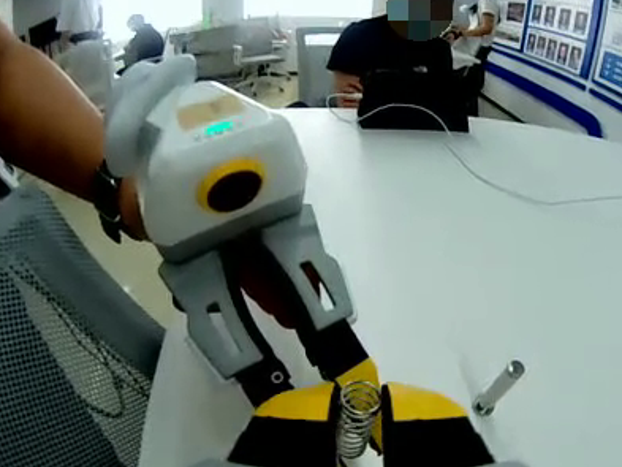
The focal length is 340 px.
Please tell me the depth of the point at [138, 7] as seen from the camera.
About 337.8 cm.
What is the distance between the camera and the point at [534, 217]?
Roughly 37.3 cm from the viewpoint.
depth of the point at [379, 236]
It's about 35.0 cm away.
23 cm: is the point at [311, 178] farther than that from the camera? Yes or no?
yes
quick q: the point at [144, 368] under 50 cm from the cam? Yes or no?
yes
